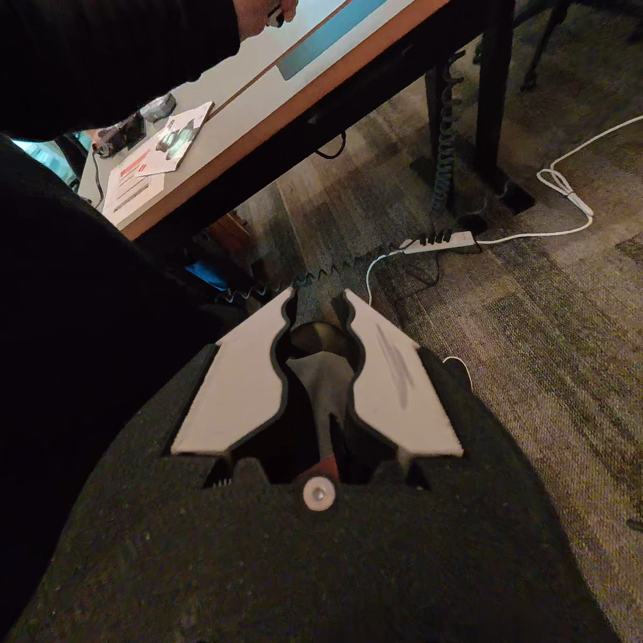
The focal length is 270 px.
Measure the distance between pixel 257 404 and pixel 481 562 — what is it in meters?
0.06

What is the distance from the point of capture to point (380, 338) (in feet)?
0.32

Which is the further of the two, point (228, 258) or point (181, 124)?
point (228, 258)

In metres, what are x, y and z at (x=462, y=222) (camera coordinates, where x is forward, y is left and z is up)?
(1.169, -0.612, 0.429)

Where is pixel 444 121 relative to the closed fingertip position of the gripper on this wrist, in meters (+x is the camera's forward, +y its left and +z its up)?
(0.662, -0.371, 0.588)

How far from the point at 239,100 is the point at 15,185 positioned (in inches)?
21.98

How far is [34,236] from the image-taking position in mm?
169

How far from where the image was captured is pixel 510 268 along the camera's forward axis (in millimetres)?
1034

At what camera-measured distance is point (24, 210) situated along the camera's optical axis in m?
0.17

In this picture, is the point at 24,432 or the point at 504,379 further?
the point at 504,379

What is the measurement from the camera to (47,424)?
0.473 feet

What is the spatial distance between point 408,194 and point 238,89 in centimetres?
100.1

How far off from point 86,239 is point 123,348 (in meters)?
0.09

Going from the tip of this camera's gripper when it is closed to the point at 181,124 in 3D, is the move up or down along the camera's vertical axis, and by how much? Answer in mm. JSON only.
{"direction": "up", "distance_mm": 467}

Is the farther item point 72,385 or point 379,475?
point 72,385

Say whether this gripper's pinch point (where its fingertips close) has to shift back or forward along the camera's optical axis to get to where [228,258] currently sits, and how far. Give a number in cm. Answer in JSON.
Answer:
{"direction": "forward", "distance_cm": 110.2}

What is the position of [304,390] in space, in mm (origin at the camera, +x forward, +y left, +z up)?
(328, 21, -84)

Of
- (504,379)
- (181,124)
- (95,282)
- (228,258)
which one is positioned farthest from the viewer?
(228,258)

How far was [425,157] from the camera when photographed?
54.29 inches

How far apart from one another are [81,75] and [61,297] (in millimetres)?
277

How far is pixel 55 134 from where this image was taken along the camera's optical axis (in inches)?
12.09

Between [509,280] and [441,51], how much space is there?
783 millimetres

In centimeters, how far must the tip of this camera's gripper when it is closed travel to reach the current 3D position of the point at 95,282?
16.8

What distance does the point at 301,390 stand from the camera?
0.32 meters

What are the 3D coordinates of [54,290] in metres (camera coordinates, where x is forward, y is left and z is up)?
(0.168, 0.166, 0.019)

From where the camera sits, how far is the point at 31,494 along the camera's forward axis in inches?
5.19

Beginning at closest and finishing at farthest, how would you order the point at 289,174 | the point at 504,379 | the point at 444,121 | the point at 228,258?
the point at 444,121 → the point at 504,379 → the point at 228,258 → the point at 289,174
